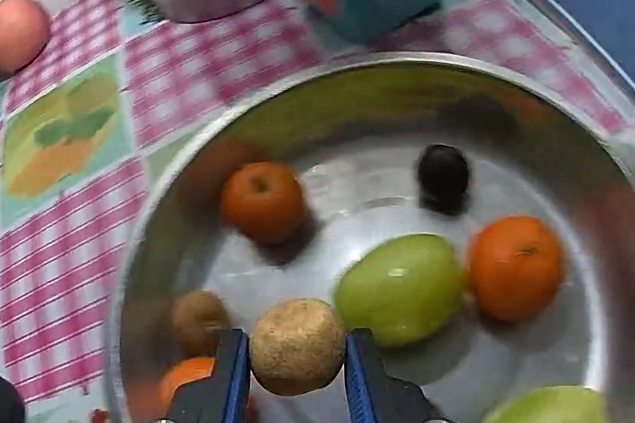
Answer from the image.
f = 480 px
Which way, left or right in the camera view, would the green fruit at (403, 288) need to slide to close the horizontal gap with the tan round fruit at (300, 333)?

left

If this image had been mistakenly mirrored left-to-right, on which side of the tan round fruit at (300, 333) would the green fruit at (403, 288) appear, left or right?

left

